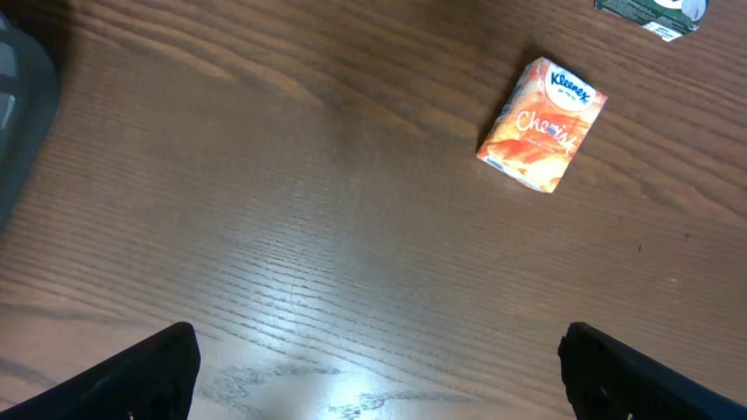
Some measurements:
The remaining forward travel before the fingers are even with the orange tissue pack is 175mm.
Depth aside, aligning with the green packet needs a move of 195mm to the right and 78mm up.
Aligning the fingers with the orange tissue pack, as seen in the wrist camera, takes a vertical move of 26mm up.
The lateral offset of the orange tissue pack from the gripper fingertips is 114mm to the right.
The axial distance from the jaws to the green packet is 208mm.
